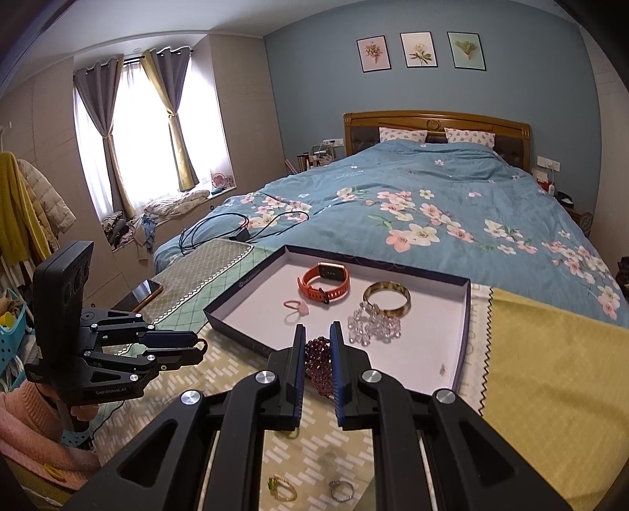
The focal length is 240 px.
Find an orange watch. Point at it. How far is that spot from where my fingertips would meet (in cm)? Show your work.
Where the fingertips would meet: at (317, 338), depth ≈ 12.9 cm
Orange watch: at (326, 270), depth ≈ 35.1 cm
Ahead = object depth - fingertip depth = 35.1 - 12.9 = 22.2 cm
Right of the fingertips ≈ 1.4 cm
Down from the fingertips ≈ -3.9 cm
Straight-line distance = sqrt(ahead^2 + right^2 + down^2) = sqrt(22.2^2 + 1.4^2 + (-3.9)^2) = 22.6 cm
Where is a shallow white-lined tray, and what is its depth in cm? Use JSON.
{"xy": [424, 359], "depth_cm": 22.0}
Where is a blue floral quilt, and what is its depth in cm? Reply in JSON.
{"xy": [448, 208], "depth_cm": 74.5}
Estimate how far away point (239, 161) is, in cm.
233.0
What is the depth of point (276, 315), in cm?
31.1
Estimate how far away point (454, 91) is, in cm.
139.3
